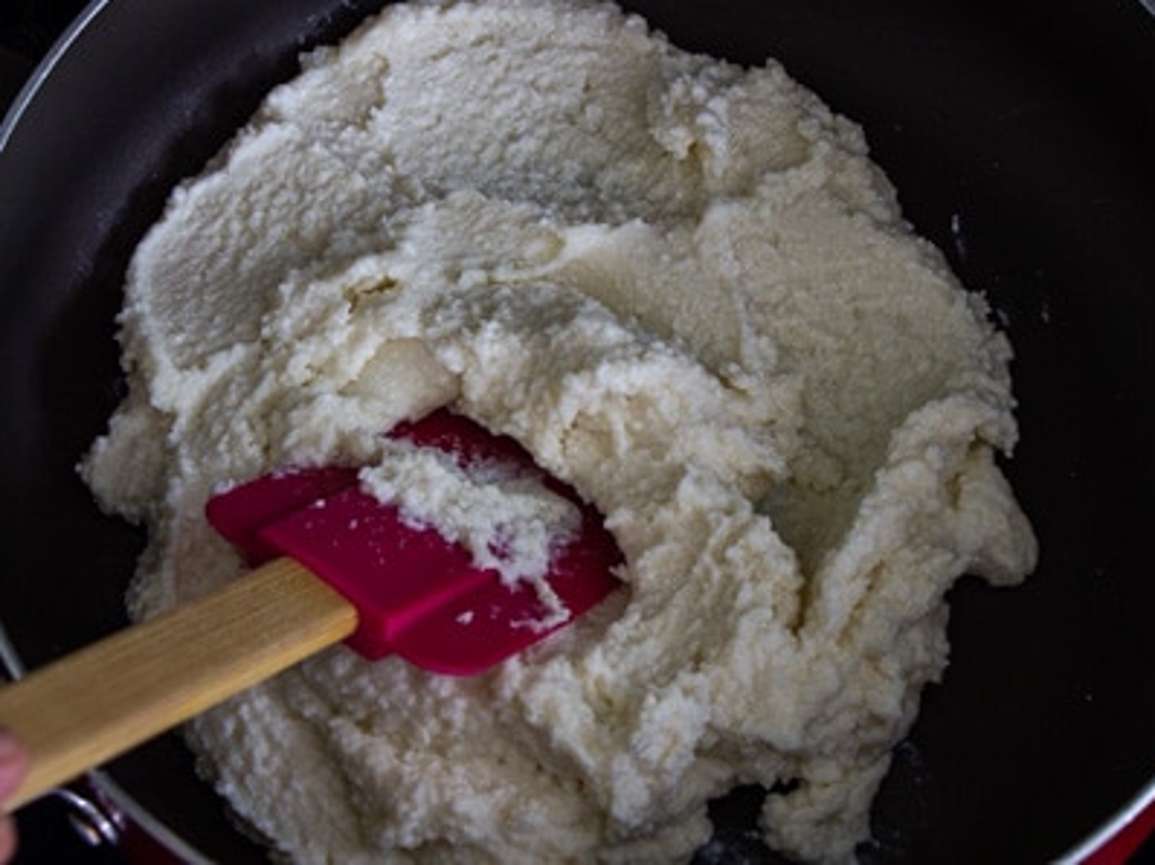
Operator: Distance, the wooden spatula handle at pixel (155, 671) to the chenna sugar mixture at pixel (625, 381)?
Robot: 0.138 m.
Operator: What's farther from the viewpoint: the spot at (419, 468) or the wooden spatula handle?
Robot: The spot at (419, 468).
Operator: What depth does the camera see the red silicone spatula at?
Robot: 0.562 m.
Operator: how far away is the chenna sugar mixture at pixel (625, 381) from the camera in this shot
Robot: 0.613 m.
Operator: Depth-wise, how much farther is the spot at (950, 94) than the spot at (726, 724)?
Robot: 0.107 m.
